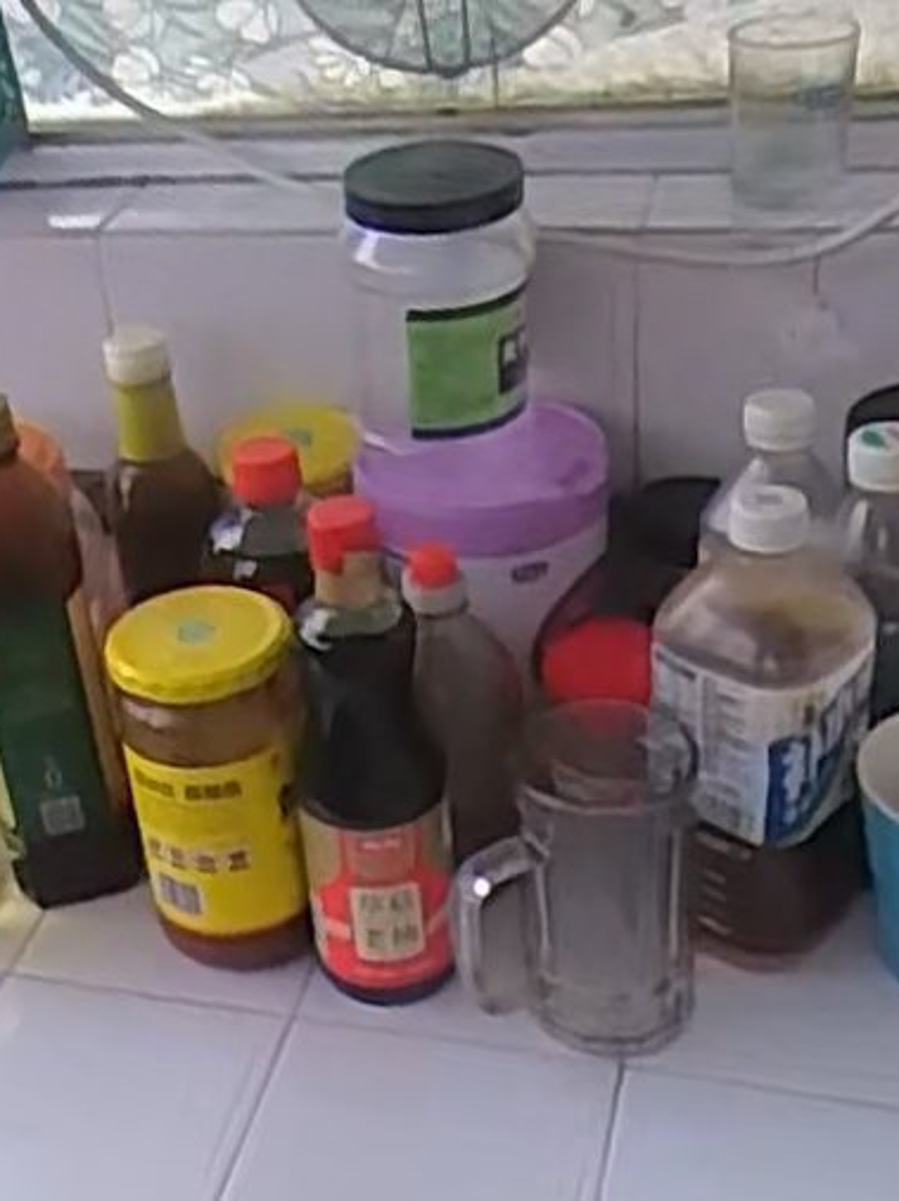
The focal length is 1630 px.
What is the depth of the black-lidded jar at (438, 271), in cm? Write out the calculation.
Edge pixels: (426, 139), (451, 439)
Actual span ~ 14.8 cm
Apparent span = sqrt((451 - 426)**2 + (439 - 139)**2) = 301 px
Distance = focal length * actual span / apparent span = 1630 * 14.8 / 301 = 80.1 cm
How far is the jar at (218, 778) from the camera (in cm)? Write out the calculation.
Edge pixels: (189, 585), (252, 970)
Actual span ~ 18.4 cm
Apparent span = sqrt((252 - 189)**2 + (970 - 585)**2) = 390 px
Distance = focal length * actual span / apparent span = 1630 * 18.4 / 390 = 76.9 cm
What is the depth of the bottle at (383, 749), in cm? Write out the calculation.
Edge pixels: (332, 497), (399, 1004)
Actual span ~ 22.2 cm
Apparent span = sqrt((399 - 332)**2 + (1004 - 497)**2) = 511 px
Distance = focal length * actual span / apparent span = 1630 * 22.2 / 511 = 70.8 cm
